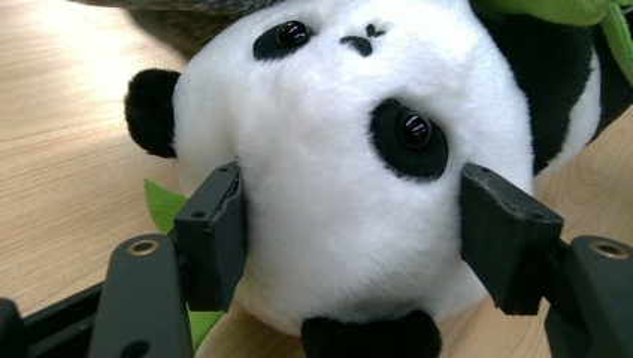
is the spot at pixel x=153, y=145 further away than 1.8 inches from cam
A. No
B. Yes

B

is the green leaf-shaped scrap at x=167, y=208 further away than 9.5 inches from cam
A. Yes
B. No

B

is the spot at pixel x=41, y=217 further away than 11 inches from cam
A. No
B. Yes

A

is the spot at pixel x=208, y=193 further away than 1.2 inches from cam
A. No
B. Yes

B

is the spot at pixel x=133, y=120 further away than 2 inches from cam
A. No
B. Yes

B

